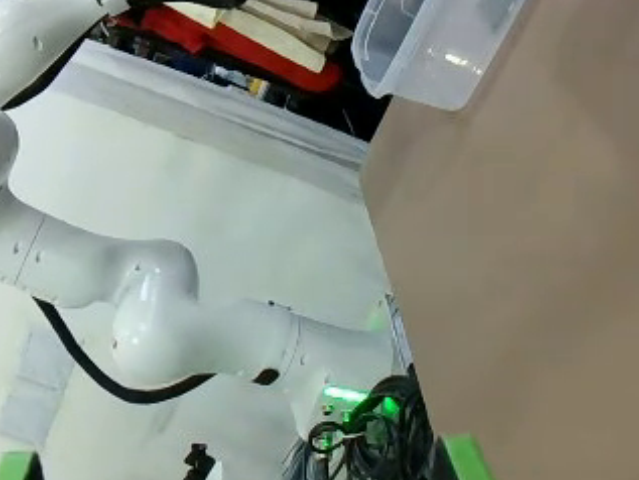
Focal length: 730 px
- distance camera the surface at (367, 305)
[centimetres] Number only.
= 223
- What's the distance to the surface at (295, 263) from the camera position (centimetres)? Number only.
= 213
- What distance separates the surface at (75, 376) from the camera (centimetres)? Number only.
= 229
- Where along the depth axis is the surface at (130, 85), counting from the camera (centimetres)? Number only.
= 205
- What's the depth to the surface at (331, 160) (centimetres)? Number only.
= 221
